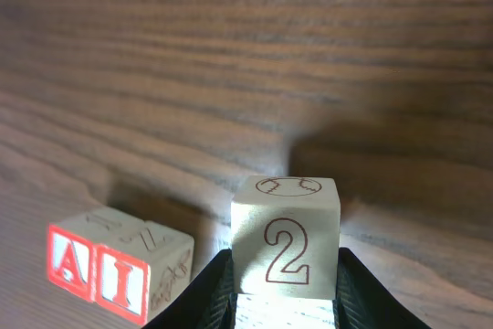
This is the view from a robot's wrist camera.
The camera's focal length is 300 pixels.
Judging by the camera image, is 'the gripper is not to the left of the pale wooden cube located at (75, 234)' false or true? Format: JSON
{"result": "true"}
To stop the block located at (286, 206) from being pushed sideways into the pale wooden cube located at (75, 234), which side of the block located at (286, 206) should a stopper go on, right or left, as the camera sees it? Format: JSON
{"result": "left"}
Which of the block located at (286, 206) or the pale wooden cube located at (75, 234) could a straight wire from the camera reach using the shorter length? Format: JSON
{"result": "the block"}
